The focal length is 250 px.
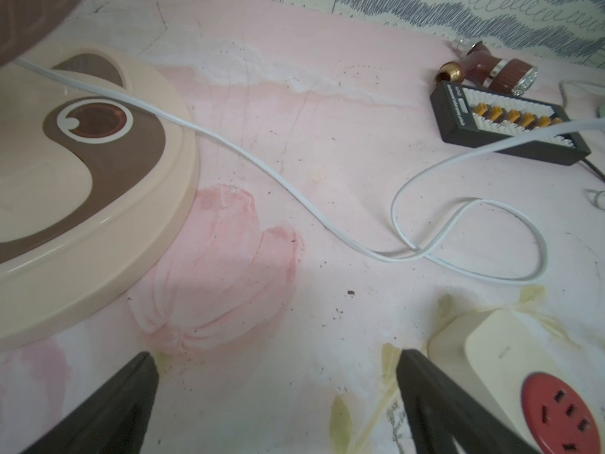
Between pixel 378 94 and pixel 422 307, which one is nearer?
pixel 422 307

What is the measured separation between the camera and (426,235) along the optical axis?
209mm

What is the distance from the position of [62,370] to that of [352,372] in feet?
0.502

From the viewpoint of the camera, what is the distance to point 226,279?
15.7 cm

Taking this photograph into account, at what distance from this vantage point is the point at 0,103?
0.128 m

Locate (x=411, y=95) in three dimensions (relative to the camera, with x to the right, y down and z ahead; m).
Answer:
(0.117, -0.135, 0.289)

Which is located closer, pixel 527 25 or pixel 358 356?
pixel 358 356

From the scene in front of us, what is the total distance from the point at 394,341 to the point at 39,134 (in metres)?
0.243

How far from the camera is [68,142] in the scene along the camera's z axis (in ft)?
0.452

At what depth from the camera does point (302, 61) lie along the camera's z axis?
27.6cm

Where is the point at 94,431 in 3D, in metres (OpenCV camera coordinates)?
(-0.053, 0.049, 0.061)

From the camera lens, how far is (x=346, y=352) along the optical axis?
0.156 m

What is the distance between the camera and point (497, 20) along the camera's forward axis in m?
0.388

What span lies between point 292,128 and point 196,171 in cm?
9.6

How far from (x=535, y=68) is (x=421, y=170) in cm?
18.1

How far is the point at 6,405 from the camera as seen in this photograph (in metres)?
0.107

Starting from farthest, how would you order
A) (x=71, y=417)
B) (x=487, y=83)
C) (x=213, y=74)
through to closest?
(x=487, y=83), (x=213, y=74), (x=71, y=417)
